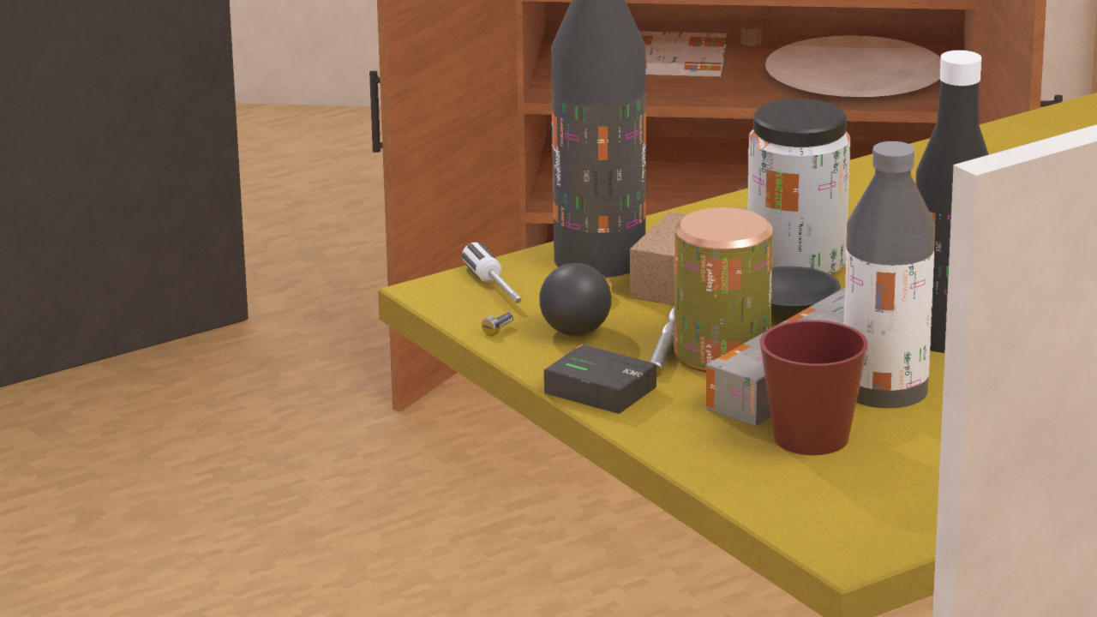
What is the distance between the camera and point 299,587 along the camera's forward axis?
374.1 centimetres

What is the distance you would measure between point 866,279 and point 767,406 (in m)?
0.119

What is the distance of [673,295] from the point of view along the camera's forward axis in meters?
2.407

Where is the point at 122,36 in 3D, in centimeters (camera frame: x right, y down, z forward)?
(-59.1, -37.7, 418.0)

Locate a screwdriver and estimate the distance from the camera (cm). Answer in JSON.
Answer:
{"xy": [486, 267], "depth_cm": 244.5}

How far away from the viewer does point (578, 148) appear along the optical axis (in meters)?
2.420

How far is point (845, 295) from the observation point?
223.2cm

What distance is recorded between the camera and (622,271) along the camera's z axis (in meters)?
2.465

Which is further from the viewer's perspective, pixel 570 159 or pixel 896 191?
pixel 570 159

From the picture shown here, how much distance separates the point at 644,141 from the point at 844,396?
0.377m

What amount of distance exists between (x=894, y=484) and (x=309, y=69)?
3247 mm

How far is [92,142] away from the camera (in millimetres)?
4212

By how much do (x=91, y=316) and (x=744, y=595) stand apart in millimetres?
1129

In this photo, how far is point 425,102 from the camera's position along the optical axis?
4065 mm

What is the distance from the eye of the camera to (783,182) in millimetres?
2410

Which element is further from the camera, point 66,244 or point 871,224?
point 66,244

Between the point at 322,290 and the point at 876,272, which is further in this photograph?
the point at 322,290

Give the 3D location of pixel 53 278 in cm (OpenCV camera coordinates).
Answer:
(-69.8, -4.2, 425.2)
